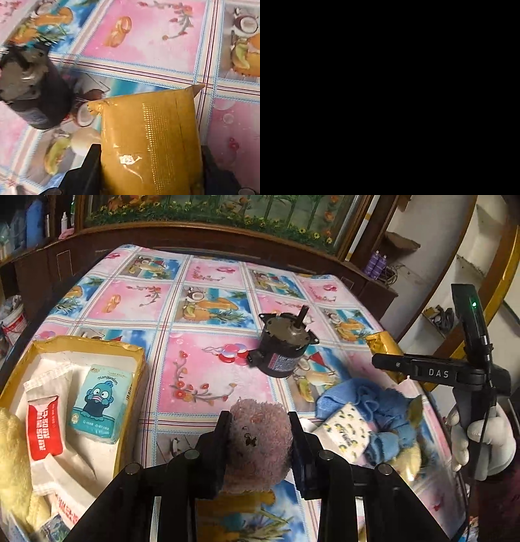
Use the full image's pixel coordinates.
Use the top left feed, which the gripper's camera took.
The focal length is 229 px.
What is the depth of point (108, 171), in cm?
8.5
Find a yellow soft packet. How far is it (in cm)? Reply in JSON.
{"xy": [152, 159], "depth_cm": 8.3}
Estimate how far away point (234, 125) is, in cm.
16.4
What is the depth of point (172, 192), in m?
0.081
